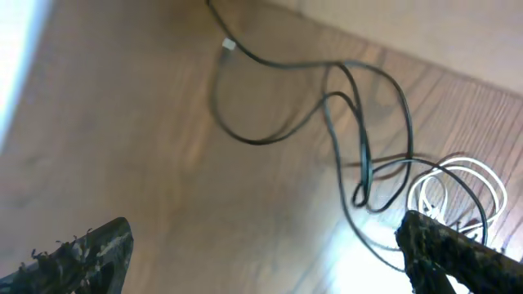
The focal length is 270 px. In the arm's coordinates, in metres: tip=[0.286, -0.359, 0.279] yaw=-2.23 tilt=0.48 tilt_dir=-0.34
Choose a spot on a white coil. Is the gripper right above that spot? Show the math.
White coil: pixel (458, 184)
Where the gripper would land: (292, 174)
Error right in the image ≈ 0.217 m
Error up in the image ≈ -0.009 m
Image right, in the arm's axes = (cos(yaw), sin(yaw)) = (cos(-2.23), sin(-2.23)) = (-0.612, -0.790)
Image up, in the arm's axes = (-sin(yaw), cos(yaw)) = (0.790, -0.612)
Move = error right · image right + error up · image up = 0.217 · (-0.612, -0.790) + (-0.009) · (0.790, -0.612) = (-0.140, -0.166) m
Goal = tip + move = (0.286, -0.359) + (-0.140, -0.166) = (0.146, -0.525) m
Distance to move = √((-0.140)² + (-0.166)²) = 0.217 m
Lined up (within 0.02 m)? 0.217 ≥ 0.02, so no
